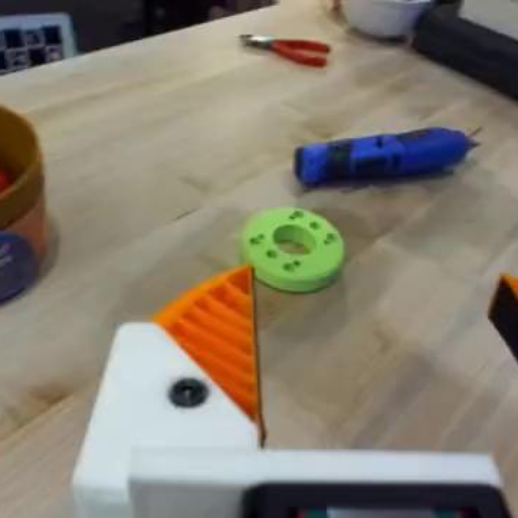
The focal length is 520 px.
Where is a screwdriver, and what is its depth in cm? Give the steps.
Location: (403, 156)
Edges: (383, 134), (388, 177)
Span in the image = sqrt((388 - 383)^2 + (177 - 134)^2) = 43 px
Physical span: about 4.4 cm
Distance = focal length * physical span / span in the image = 520 * 4.4 / 43 = 53.2 cm
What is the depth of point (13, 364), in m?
0.354
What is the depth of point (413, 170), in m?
0.556
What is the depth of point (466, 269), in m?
0.478
